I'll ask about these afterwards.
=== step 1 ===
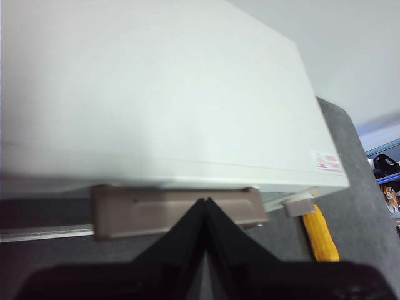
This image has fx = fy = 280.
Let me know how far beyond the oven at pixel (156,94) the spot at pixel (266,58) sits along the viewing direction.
Depth difference is 13.8 cm.

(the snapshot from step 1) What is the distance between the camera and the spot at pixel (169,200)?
17.6 cm.

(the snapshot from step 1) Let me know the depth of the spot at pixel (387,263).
About 74.7 cm.

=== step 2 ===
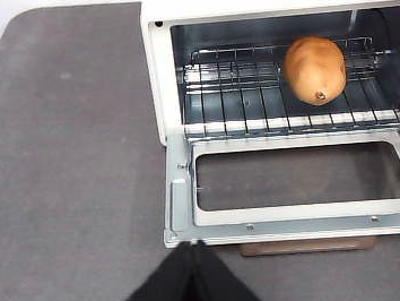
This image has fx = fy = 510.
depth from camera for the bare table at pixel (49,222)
57.9 cm or so.

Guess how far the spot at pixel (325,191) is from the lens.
Estimated at 58.5 cm.

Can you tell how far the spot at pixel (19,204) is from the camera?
Around 60.1 cm.

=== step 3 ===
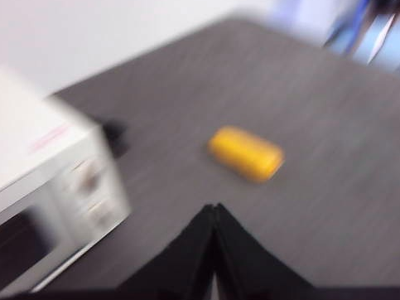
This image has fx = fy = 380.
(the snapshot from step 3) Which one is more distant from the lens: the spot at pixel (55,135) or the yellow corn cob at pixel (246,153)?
The more distant is the yellow corn cob at pixel (246,153).

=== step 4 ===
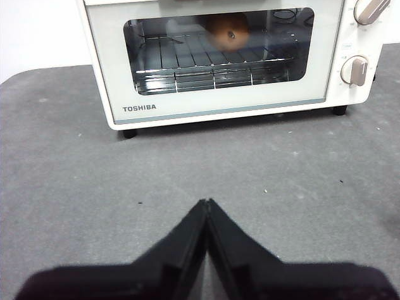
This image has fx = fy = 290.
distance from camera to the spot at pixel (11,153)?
Somewhere near 39.3 cm.

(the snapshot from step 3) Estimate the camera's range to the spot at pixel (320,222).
Its depth is about 56.7 cm.

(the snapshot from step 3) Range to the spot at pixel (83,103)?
Depth: 80.3 cm.

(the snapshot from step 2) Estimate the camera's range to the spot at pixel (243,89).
65.5 cm from the camera.

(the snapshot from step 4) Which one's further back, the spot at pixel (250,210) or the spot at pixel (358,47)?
Looks like the spot at pixel (358,47).

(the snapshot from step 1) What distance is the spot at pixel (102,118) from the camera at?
I'd estimate 15.7 cm.

